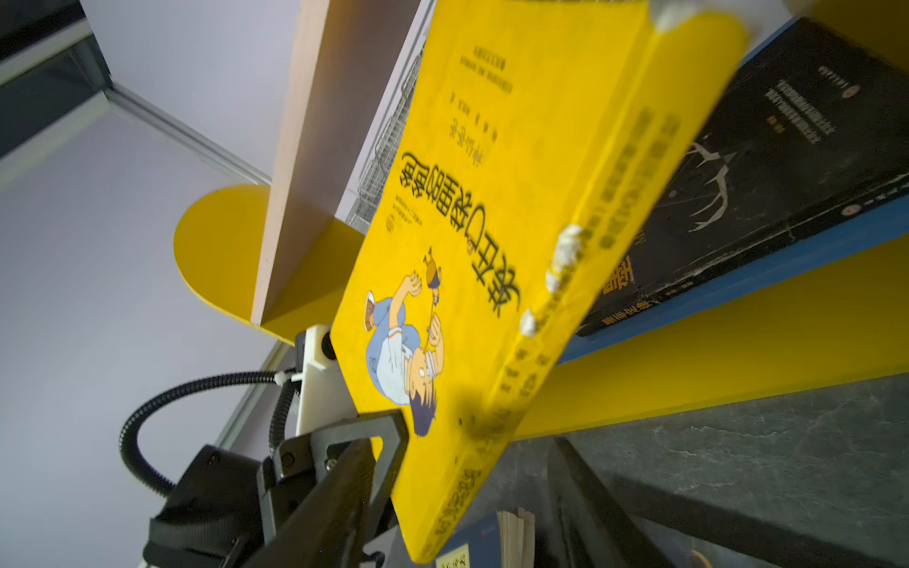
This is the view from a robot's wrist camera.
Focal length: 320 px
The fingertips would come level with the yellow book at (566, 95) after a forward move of 1 in.
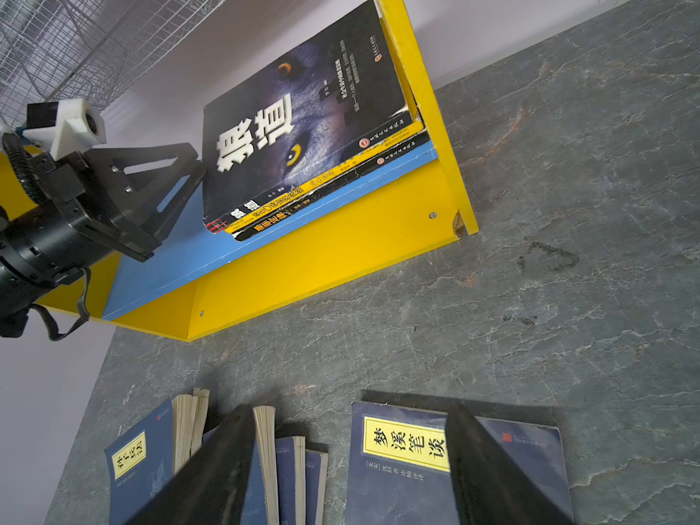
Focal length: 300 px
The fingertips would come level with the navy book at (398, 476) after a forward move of 4 in.
